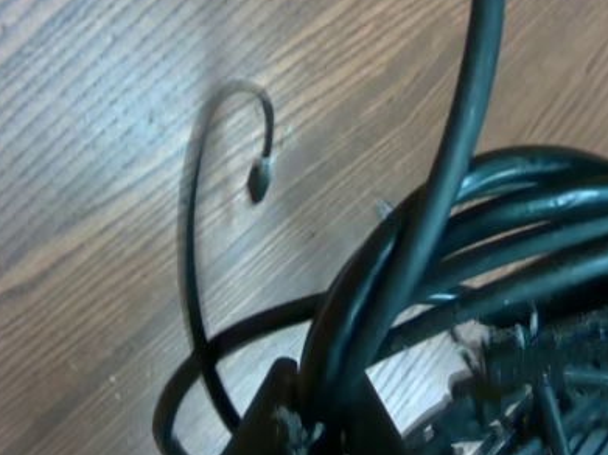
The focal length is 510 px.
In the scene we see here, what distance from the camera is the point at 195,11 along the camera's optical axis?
30.7cm

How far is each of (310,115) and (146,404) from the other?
0.207m

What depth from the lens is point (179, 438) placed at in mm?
318

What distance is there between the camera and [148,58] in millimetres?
300

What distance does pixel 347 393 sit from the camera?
78 millimetres

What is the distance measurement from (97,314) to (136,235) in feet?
0.165

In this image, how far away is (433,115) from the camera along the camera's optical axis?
0.364 m

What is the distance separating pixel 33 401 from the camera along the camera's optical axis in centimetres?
29.1

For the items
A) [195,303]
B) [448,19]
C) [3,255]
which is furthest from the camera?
[448,19]

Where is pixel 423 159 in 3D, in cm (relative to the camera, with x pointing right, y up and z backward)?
(8.7, 5.0, -36.2)

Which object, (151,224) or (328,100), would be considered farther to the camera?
(328,100)

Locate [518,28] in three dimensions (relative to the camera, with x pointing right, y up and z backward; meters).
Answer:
(0.170, 0.157, -0.384)

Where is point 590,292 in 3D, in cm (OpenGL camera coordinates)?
(5.6, -1.3, -9.7)

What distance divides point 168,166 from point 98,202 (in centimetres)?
4.4

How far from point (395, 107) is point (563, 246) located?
10.81 inches

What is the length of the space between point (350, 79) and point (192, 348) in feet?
0.668

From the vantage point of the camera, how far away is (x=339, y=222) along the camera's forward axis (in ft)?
1.131

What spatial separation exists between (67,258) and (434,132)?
256mm

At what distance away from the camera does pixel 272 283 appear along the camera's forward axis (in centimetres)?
33.2

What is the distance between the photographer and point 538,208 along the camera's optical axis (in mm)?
92

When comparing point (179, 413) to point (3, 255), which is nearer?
point (3, 255)

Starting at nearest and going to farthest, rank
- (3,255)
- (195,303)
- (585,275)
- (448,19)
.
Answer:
(585,275) → (3,255) → (195,303) → (448,19)

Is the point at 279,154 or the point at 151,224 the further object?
the point at 279,154
